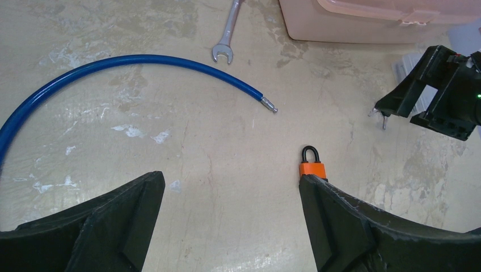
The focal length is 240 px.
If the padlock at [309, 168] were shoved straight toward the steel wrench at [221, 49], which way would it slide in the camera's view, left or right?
left
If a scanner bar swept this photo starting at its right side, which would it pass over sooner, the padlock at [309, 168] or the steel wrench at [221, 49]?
the padlock
